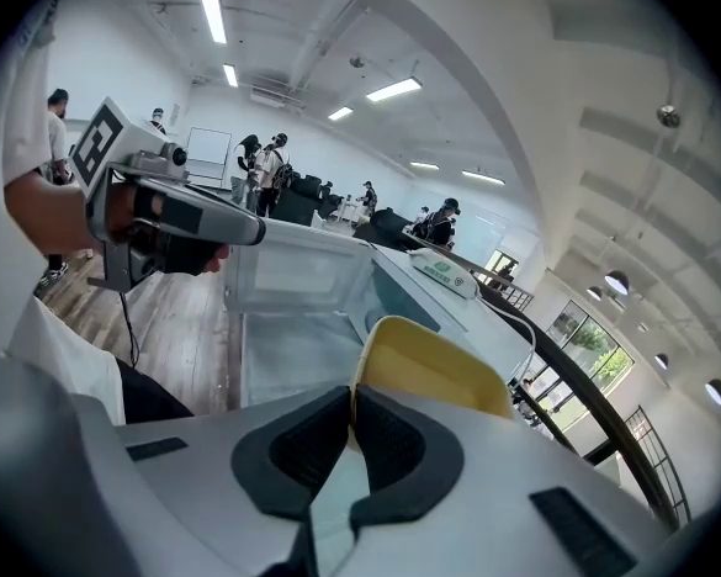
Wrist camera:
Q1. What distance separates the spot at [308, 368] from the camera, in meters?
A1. The estimated depth of the spot at [308, 368] from the camera is 0.404 m.

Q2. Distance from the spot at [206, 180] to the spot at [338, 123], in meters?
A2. A string stretched from the spot at [338, 123] to the spot at [206, 180] would measure 4.179 m.

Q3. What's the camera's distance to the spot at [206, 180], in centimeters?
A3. Looking through the camera, the spot at [206, 180] is about 398.5 cm away.

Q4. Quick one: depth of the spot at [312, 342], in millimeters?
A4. From the lens, the spot at [312, 342] is about 474 mm away.

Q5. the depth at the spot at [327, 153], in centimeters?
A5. From the lens, the spot at [327, 153] is about 486.2 cm away.

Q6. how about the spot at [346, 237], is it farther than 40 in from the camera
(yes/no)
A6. no

